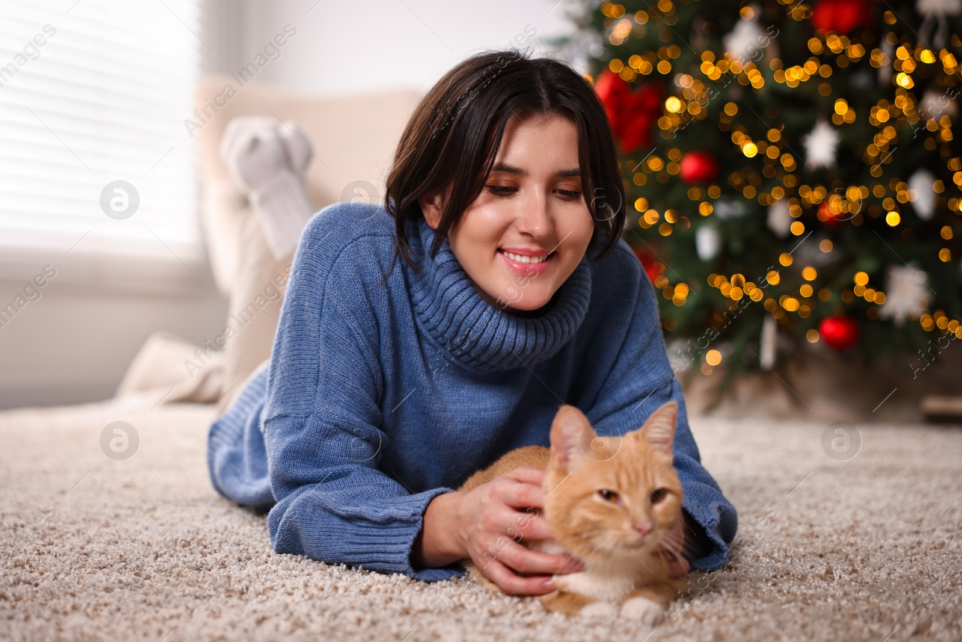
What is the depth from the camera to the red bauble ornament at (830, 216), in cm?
220.3
